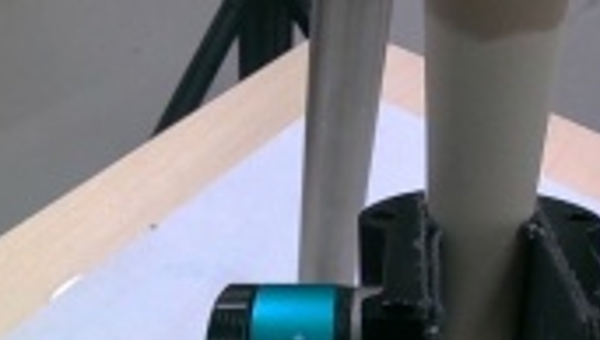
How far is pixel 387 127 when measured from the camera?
533 millimetres

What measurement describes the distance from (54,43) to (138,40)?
175 mm

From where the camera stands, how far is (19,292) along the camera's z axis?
414 mm

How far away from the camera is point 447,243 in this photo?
9.8cm

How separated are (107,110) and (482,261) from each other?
1.546m

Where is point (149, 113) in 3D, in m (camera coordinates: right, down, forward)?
(-0.294, -0.109, 1.584)

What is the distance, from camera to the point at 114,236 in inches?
17.73

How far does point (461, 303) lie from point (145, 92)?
1585 mm

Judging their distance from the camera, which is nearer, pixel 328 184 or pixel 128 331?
pixel 328 184

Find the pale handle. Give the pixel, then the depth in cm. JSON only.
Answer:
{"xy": [471, 155], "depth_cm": 9.2}

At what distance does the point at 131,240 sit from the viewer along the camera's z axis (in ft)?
1.441

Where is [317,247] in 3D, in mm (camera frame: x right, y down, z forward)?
(6, 22, 219)

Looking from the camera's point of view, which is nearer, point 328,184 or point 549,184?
point 328,184

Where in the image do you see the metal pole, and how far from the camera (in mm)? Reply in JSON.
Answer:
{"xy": [349, 29], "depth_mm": 172}

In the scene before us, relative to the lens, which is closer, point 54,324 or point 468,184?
point 468,184

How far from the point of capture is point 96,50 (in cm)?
174.7

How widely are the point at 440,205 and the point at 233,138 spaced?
0.437 m

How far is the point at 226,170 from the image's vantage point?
19.85 inches

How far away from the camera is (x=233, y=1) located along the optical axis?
139.9cm
